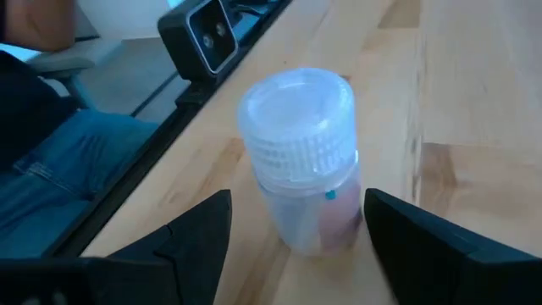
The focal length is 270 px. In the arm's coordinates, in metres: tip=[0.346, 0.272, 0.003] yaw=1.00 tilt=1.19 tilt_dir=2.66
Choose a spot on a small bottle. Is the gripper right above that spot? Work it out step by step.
Small bottle: at (298, 161)
Where the gripper would land: (302, 200)
Error right in the picture ≈ 0.003 m
Error up in the picture ≈ -0.018 m (measured parallel to the ground, though from here the point appears above the landing spot)
Picture right, in the arm's axes = (cos(yaw), sin(yaw)) = (cos(1.00), sin(1.00)) = (0.540, 0.841)
Picture up, in the arm's axes = (-sin(yaw), cos(yaw)) = (-0.841, 0.540)
Move = error right × picture right + error up × picture up = 0.003 × (0.540, 0.841) + (-0.018) × (-0.841, 0.540) = (0.017, -0.007) m
Goal = tip + move = (0.346, 0.272) + (0.017, -0.007) = (0.363, 0.265) m
Length of the move = √(0.017² + (-0.007)²) = 0.018 m
Lined up (within 0.02 m)? 0.018 < 0.02, so yes
